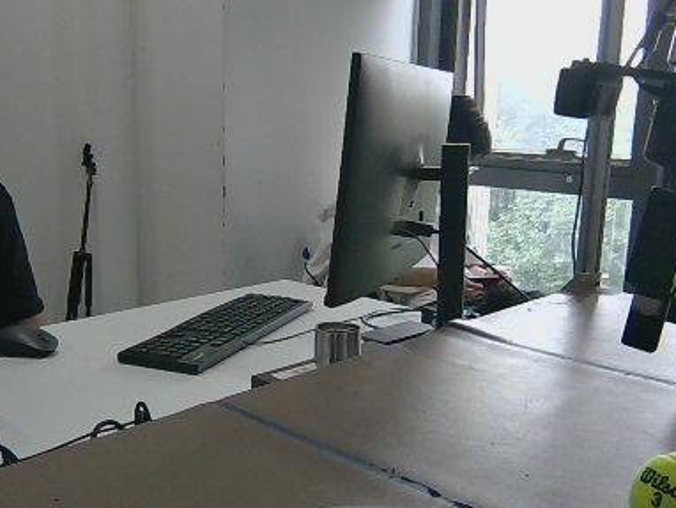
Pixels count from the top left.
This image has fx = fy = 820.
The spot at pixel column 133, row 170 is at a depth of 268.8 centimeters.
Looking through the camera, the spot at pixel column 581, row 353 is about 100.5 centimeters away.
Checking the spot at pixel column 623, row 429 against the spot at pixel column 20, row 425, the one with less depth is the spot at pixel column 623, row 429.
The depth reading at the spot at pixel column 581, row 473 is 66.9 centimeters.
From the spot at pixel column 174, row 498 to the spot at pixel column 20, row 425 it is 45.3 centimeters.
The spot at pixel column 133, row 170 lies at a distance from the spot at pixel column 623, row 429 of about 217.9 centimeters.
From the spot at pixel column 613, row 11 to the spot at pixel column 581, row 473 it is 86.3 centimeters.
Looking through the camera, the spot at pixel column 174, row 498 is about 59.8 centimeters away.
